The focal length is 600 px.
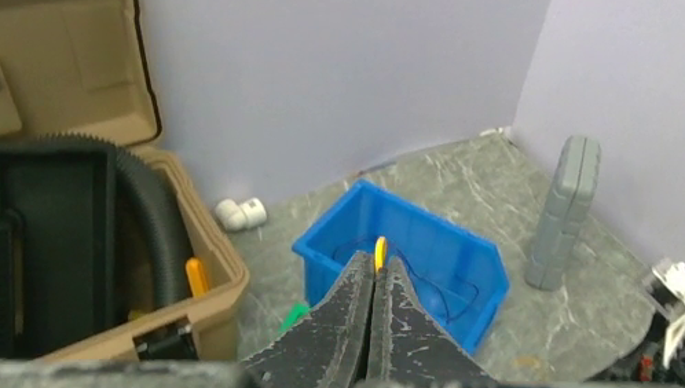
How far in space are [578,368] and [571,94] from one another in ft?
1.49

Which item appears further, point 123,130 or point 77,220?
point 123,130

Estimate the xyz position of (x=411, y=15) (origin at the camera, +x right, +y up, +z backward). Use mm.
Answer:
(98, 248, -822)

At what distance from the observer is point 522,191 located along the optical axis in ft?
3.20

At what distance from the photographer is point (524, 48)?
3.229 feet

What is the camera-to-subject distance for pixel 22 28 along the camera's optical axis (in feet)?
1.98

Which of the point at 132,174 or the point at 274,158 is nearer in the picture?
the point at 132,174

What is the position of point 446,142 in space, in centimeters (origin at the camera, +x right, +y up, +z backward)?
(18.7, 9.2, -105.1)

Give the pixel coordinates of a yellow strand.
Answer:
(378, 251)

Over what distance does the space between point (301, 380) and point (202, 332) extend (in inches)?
21.65

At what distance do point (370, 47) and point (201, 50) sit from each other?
0.24 meters

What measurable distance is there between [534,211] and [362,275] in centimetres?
87.5

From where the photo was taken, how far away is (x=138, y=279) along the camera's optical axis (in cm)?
71.8

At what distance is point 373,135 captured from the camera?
94.7cm

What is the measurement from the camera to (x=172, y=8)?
0.66 m

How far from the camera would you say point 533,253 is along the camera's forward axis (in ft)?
2.62

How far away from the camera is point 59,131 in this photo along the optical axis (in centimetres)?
69.1

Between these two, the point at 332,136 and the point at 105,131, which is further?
the point at 332,136
